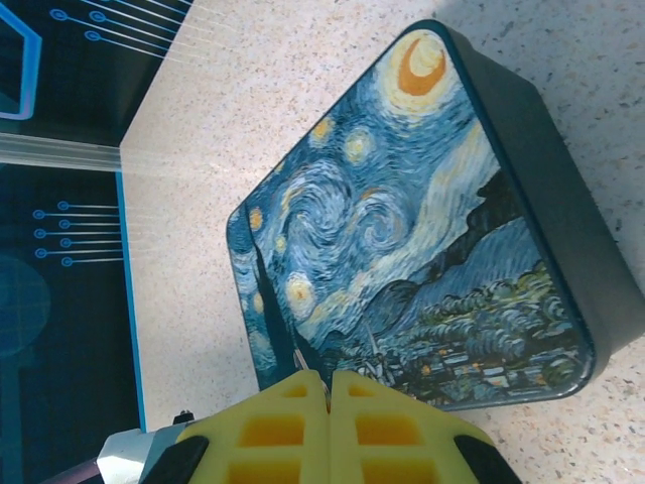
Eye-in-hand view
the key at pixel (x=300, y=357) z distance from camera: 193mm
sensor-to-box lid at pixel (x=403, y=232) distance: 142mm
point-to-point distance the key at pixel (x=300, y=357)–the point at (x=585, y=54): 182mm
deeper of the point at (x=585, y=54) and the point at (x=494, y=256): The point at (x=585, y=54)
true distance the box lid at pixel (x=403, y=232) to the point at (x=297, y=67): 226mm
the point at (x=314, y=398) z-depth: 77mm
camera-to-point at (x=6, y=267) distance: 675mm
